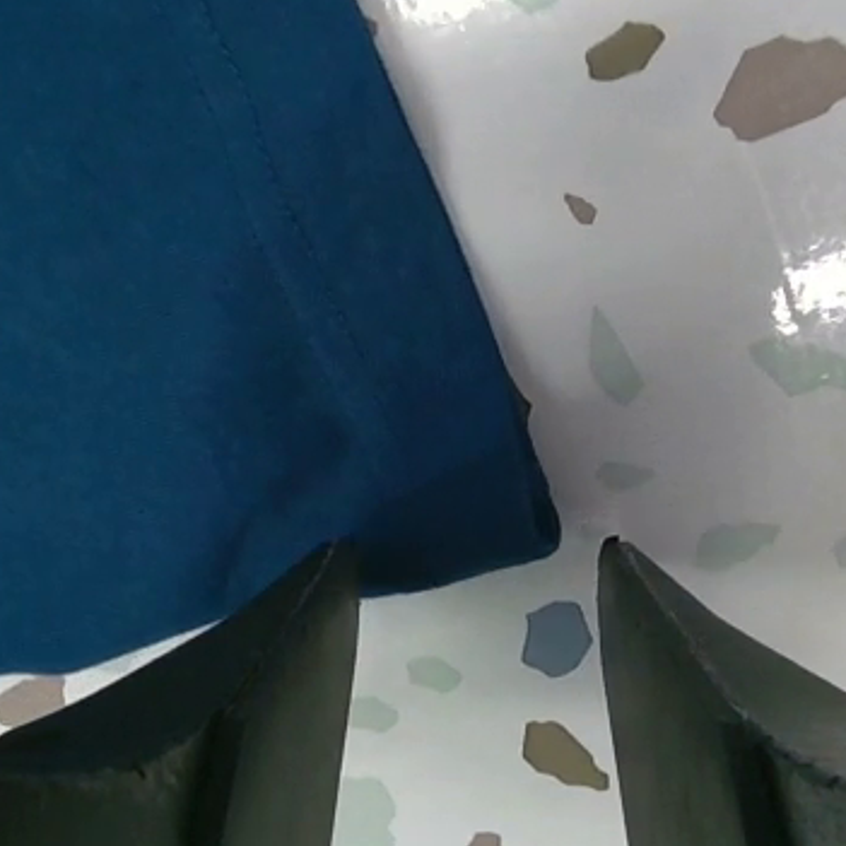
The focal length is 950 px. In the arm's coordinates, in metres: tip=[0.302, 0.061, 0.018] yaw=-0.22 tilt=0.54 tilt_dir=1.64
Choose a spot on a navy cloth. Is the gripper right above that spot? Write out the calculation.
Navy cloth: at (87, 309)
Spot straight below the gripper: (483, 544)
Offset right in the image: about -0.063 m
Offset up in the image: about 0.037 m
Image right, in the arm's axes = (cos(yaw), sin(yaw)) = (cos(-0.22), sin(-0.22)) = (0.976, -0.218)
Image up, in the arm's axes = (-sin(yaw), cos(yaw)) = (0.218, 0.976)
Move = offset right * image right + offset up * image up = -0.063 * (0.976, -0.218) + 0.037 * (0.218, 0.976) = (-0.053, 0.050) m
Target = tip + move = (0.302, 0.061) + (-0.053, 0.050) = (0.249, 0.111) m
Length of the move = sqrt((-0.053)^2 + 0.050^2) = 0.073 m
Lined up (within 0.02 m)? 0.073 >= 0.02, so no
